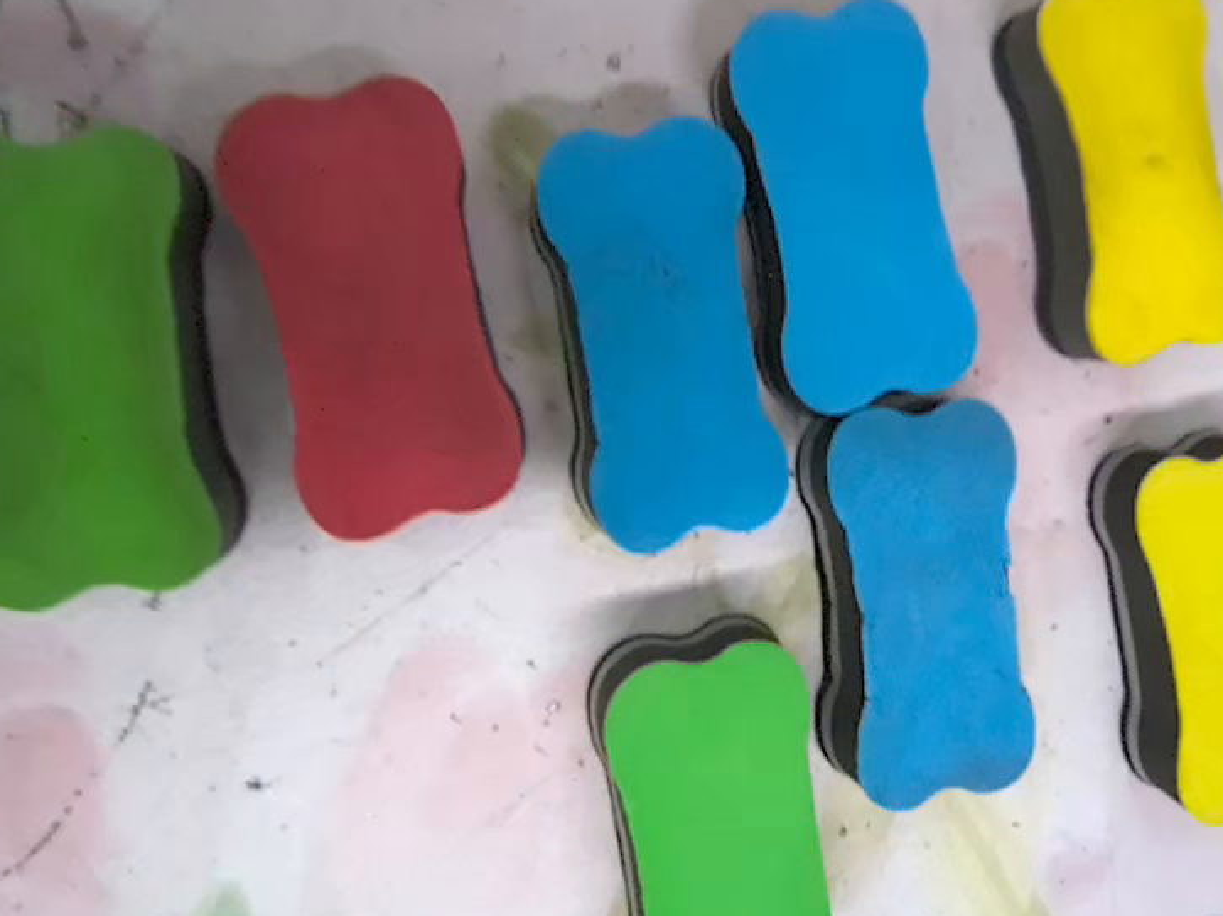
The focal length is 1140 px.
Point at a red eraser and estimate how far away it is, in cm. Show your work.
Location: (341, 174)
Opposite edges: (278, 329), (475, 277)
Span in the image = sqrt((475 - 278)^2 + (329 - 277)^2) = 204 px
Physical span ≈ 3.3 cm
Depth = focal length * physical span / span in the image = 1140 * 3.3 / 204 = 18.4 cm
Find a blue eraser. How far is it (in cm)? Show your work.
Location: (678, 454)
Opposite edges: (569, 350), (747, 322)
Span in the image = sqrt((747 - 569)^2 + (350 - 322)^2) = 180 px
Physical span ≈ 3.2 cm
Depth = focal length * physical span / span in the image = 1140 * 3.2 / 180 = 20.3 cm
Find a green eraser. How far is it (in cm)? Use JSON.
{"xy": [71, 230], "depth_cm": 17.9}
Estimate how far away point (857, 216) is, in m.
0.212
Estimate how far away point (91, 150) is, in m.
0.180
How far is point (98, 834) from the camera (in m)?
0.199
